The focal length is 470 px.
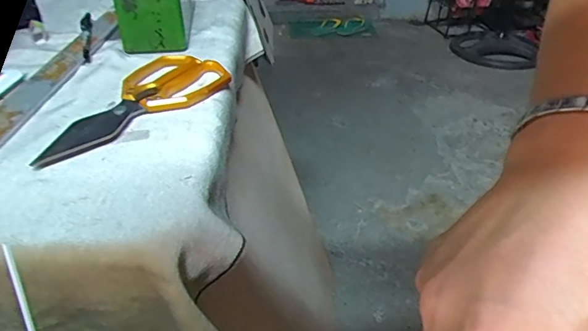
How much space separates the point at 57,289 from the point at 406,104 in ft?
6.109

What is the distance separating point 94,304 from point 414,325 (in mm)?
940

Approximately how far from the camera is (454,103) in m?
2.002

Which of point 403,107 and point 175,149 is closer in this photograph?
point 175,149

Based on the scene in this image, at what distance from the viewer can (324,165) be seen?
162.2cm

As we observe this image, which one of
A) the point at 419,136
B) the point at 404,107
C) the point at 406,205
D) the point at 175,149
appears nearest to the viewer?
the point at 175,149

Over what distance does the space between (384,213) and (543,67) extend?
1.188 metres

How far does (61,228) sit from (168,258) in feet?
0.272

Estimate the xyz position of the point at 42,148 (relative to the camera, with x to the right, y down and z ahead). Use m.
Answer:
(-0.222, -0.015, 0.414)

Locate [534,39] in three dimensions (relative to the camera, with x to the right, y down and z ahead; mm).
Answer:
(1305, -685, 2554)

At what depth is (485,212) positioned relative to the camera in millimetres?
210

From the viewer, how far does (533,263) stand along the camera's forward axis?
7.14 inches

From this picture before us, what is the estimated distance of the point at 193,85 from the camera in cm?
50.9

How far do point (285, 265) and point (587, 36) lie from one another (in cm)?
62.2

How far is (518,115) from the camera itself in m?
1.914

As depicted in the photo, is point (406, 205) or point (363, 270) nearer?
point (363, 270)

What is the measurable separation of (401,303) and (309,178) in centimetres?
53.7

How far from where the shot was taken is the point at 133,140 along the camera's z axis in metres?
0.433

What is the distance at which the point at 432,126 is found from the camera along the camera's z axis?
6.129ft

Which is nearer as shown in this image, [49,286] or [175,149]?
[49,286]

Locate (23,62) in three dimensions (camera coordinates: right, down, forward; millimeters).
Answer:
(-329, -125, 573)

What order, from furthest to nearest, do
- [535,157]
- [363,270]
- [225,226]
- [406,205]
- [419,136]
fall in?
[419,136] > [406,205] > [363,270] > [225,226] > [535,157]

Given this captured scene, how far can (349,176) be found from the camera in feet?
5.179
